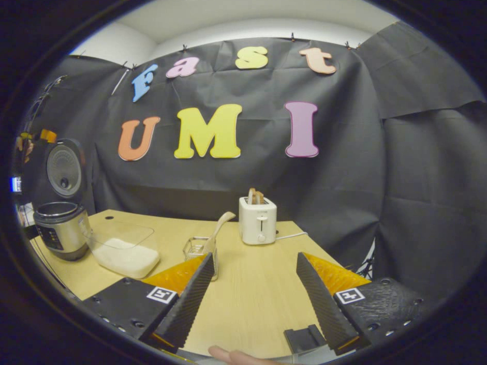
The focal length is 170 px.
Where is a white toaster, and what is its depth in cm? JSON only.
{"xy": [257, 215], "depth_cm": 55.2}
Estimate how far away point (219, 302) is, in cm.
27.4
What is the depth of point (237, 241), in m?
0.60
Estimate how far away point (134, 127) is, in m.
0.78
